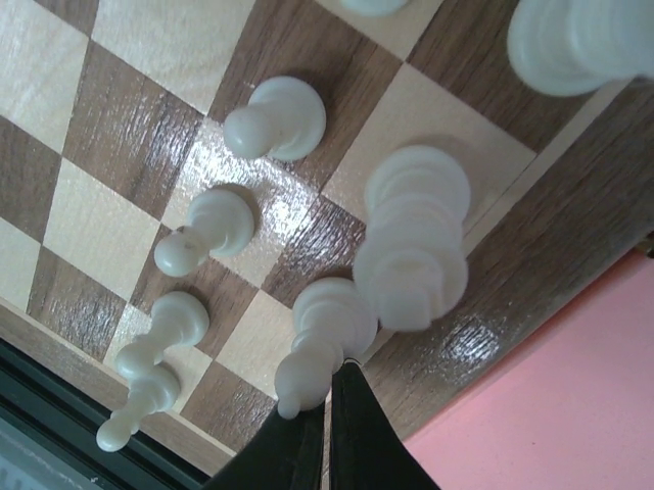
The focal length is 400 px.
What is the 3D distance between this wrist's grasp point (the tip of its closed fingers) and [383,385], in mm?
16

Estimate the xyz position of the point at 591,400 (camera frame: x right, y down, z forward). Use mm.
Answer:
(75, 45, 113)

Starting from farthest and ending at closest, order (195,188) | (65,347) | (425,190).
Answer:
(65,347)
(195,188)
(425,190)

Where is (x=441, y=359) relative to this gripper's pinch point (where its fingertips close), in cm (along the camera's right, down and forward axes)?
(2.6, -0.6, 0.1)

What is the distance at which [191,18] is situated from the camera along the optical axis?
0.257ft

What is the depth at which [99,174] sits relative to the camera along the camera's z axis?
0.099 meters

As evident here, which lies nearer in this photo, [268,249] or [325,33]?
[325,33]

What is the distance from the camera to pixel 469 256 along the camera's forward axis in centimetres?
8.4

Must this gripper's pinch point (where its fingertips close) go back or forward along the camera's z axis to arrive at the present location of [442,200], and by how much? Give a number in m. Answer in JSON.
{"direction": "back", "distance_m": 0.025}

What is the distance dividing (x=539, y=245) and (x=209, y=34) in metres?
0.078

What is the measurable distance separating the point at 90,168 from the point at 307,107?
6.1 centimetres

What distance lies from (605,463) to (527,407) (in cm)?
3.0

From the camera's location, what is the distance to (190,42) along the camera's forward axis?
0.263 ft

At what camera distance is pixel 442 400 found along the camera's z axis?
0.331ft

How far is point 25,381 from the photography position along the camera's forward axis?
0.198 meters

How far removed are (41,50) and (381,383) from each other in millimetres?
113

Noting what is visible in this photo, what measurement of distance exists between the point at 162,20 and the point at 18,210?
72 millimetres

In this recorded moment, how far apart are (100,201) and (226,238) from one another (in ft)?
0.134

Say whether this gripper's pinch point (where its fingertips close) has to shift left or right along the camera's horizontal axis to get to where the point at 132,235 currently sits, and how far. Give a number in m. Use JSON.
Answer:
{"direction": "left", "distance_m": 0.052}

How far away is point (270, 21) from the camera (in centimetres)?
7.5

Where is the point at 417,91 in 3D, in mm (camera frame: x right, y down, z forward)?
(17, -28, 73)

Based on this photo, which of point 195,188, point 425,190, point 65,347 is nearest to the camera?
point 425,190

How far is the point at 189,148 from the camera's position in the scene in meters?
0.090

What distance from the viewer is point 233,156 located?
88 mm

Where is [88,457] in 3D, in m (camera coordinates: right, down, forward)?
(-0.127, 0.114, 0.211)

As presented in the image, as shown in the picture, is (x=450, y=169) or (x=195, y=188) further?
(x=195, y=188)

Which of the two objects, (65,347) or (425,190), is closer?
(425,190)
